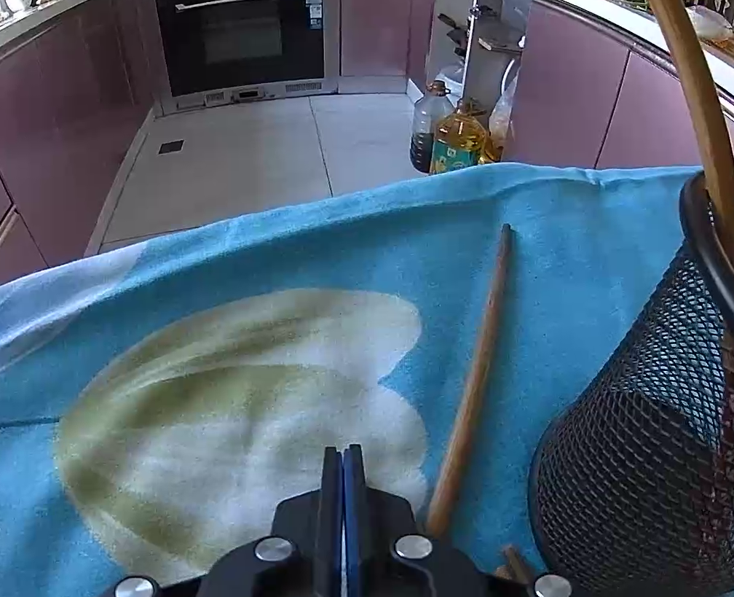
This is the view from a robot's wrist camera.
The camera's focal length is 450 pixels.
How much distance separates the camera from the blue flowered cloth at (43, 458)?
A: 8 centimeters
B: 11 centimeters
B: 11 centimeters
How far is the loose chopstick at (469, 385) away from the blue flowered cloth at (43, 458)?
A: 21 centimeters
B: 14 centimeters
B: 14 centimeters
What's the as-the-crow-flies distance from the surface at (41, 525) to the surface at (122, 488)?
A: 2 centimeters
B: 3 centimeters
B: 3 centimeters
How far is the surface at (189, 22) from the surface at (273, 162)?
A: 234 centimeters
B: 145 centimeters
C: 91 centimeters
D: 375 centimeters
C: 91 centimeters
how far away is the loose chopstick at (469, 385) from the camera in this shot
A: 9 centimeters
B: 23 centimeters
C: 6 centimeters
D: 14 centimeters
D: 14 centimeters
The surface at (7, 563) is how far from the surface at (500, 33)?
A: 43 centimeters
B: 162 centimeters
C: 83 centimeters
B: 162 centimeters
